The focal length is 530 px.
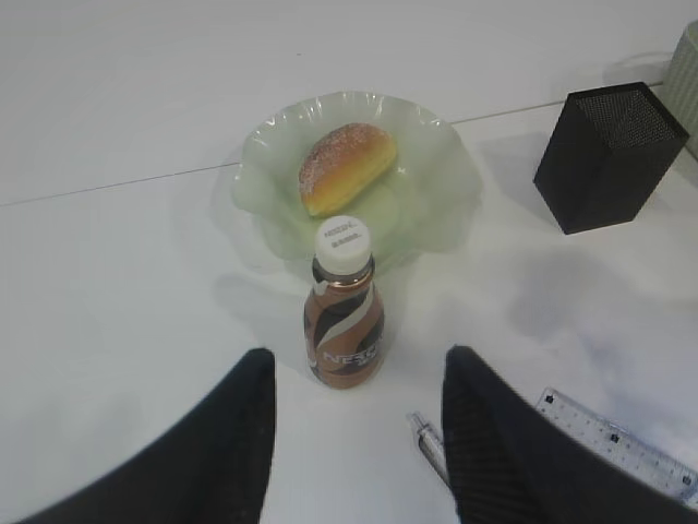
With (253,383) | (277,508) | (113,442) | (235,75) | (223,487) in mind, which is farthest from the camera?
(235,75)

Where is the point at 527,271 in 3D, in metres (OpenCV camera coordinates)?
(0.159, 0.024, 0.482)

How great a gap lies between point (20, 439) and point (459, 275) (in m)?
0.367

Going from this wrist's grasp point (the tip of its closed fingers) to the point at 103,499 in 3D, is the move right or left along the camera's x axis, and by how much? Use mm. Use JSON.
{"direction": "left", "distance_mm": 32}

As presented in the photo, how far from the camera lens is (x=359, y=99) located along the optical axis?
0.534m

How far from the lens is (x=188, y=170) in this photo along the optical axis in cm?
55.0

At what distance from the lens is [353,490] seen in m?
0.374

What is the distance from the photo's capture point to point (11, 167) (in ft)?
1.805

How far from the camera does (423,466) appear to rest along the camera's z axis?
38.3 cm

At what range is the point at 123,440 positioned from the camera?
0.394 metres

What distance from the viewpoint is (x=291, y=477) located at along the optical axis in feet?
1.243

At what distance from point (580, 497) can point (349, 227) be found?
0.781ft

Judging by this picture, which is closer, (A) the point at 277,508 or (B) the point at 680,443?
(A) the point at 277,508

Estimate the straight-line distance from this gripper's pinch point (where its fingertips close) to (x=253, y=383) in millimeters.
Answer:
30

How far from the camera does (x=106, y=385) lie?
1.370ft

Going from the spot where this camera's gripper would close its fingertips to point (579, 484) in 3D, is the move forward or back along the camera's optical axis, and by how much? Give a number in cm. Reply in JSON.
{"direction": "back", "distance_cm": 5.1}

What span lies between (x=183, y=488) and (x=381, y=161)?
1.483ft

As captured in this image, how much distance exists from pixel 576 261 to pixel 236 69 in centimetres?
44.0

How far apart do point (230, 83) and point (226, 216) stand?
0.201m

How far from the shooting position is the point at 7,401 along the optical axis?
1.345ft

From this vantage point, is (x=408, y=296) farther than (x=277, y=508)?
Yes

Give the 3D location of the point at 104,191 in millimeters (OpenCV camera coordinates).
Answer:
(-243, -52, 533)

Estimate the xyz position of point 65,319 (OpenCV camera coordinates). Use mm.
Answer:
(-237, 62, 450)

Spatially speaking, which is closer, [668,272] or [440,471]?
[440,471]

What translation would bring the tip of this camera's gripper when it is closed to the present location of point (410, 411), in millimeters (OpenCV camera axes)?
(43, 94, 286)

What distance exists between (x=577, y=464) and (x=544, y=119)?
58.1 centimetres

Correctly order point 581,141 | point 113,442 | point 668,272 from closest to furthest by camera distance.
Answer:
point 113,442 < point 581,141 < point 668,272
